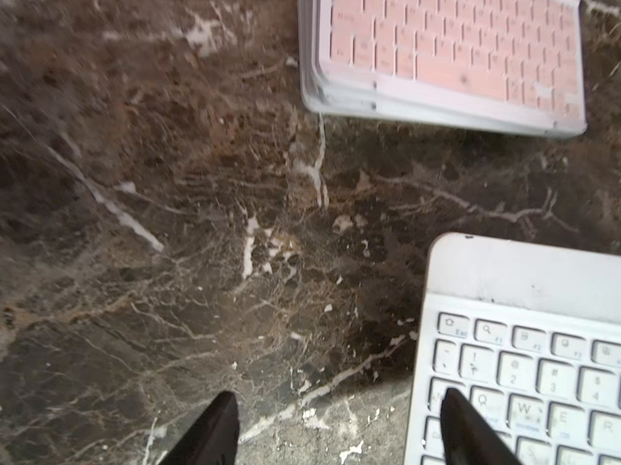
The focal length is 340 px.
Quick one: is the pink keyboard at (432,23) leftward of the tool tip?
nope
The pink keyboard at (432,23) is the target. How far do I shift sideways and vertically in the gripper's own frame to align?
It's 6.9 cm to the right and 9.7 cm up in the gripper's frame.
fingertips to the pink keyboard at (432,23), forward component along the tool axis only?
21.4 cm from the fingertips.
